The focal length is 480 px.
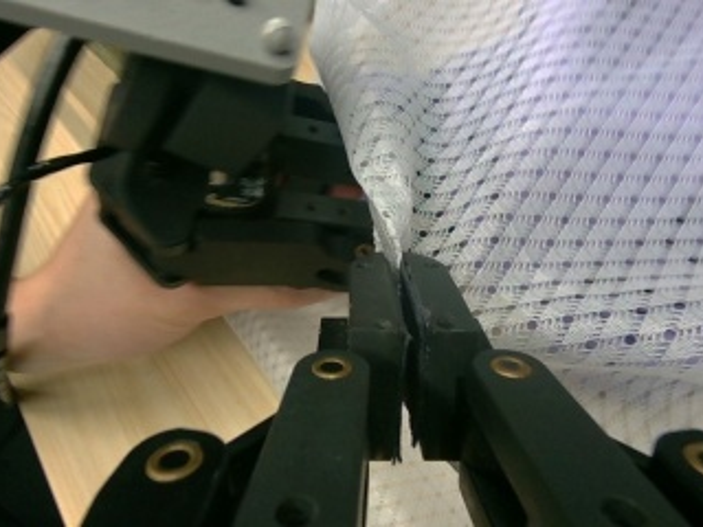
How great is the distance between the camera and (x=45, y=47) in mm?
424

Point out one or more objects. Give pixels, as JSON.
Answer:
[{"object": "mesh", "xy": [512, 189]}]

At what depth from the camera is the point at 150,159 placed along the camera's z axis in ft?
0.392

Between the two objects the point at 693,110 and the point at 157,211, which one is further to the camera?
the point at 693,110

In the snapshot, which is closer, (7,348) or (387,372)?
(387,372)

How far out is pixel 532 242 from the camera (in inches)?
7.10

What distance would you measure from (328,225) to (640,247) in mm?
120

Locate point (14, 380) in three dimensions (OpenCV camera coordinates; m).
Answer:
(-0.187, 0.065, 0.263)

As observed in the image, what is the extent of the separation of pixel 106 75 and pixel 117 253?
0.924ft

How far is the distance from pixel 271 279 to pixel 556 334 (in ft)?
0.327

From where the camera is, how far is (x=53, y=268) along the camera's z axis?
0.175 metres

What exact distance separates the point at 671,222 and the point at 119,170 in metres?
0.188

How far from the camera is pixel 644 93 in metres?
0.200

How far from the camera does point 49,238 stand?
0.309 meters

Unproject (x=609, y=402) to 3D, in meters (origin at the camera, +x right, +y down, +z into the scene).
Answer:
(0.089, 0.048, 0.165)

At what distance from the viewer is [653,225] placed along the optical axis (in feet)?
0.589

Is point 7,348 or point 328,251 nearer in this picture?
point 328,251

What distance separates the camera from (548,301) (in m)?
0.170
